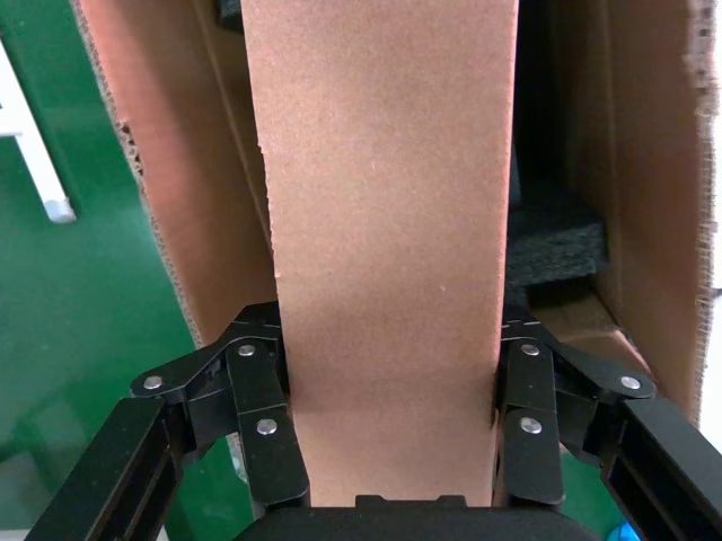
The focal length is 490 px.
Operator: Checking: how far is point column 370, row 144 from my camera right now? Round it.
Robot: It's roughly 11 centimeters from the lens.
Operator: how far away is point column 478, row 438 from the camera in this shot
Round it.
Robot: The depth is 13 centimeters.
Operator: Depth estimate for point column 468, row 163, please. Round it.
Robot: 11 centimeters or so.
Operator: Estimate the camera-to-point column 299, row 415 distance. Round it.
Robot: Point column 299, row 415 sits about 13 centimeters away.
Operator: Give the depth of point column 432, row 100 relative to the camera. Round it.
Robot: I'd estimate 11 centimeters.
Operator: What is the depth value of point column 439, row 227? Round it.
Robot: Point column 439, row 227 sits about 11 centimeters away.
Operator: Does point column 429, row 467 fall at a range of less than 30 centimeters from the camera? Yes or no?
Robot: yes
